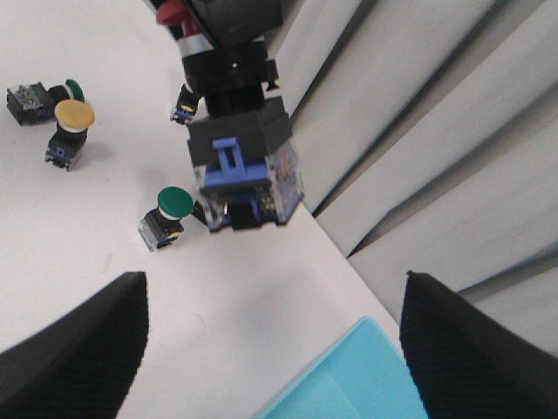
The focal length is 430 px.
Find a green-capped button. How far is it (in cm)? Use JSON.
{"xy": [175, 201], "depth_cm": 45.6}
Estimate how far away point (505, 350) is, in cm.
7.7
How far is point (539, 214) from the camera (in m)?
0.439
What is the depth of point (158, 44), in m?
0.720
